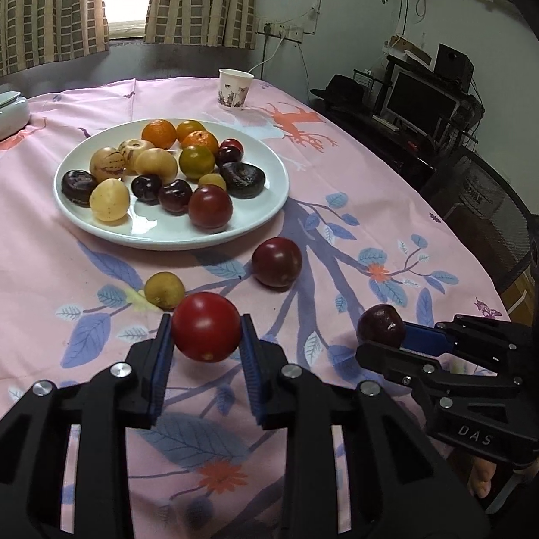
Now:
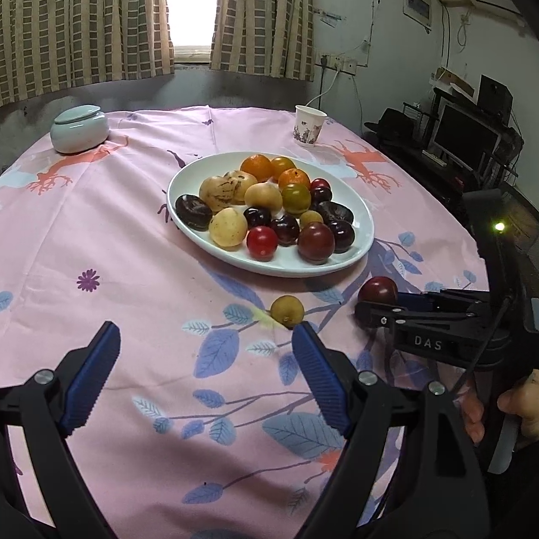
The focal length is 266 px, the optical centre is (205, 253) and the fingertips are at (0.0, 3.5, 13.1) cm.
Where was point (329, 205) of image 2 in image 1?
[235, 166]
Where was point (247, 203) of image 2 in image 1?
[138, 172]
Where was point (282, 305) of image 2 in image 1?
[154, 284]
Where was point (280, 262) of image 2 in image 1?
[165, 233]
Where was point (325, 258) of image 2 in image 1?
[222, 225]
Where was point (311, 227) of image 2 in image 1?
[203, 190]
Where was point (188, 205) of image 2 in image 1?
[72, 181]
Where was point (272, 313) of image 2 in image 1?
[145, 294]
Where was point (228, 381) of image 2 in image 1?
[94, 372]
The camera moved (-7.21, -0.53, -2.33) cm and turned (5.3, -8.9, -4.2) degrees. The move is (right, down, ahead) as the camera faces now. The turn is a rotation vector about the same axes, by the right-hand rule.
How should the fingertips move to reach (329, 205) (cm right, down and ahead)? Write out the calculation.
In image 1: (235, 166)
Lens distortion: too large to triangulate
Depth ≈ 29.8 cm
Right of the camera ≈ 15.3 cm
Down from the camera ≈ -5.8 cm
From the fingertips = (right, down, depth) − fingertips = (15.3, -5.8, 29.8) − (0.0, 3.5, 13.1) = (15.3, -9.3, 16.7) cm
If I closed now, would that point be between the fingertips? no
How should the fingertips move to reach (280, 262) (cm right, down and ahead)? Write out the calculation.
In image 1: (165, 233)
Lens distortion: small
With the camera's turn undone = (165, 233) rotated by (-5.3, 8.9, 4.2) degrees = (207, 256)
Disparity in x = 207 − 280 = -73 px
Pixels from centre = 207 − 205 = 2 px
Depth = (focal length × move right − pixels from centre × move ahead) ÷ disparity = (266 × (-7.21) − 2 × (-2.33)) ÷ (-73) = (-1917.86 − (-4.66)) ÷ (-73) = -1913.2 ÷ (-73) = 26.2 cm
Right of the camera ≈ 7.7 cm
Down from the camera ≈ 0.9 cm
From the fingertips = (right, down, depth) − fingertips = (7.7, 0.9, 26.2) − (0.0, 3.5, 13.1) = (7.7, -2.6, 13.1) cm
If I closed now, would that point be between the fingertips? no
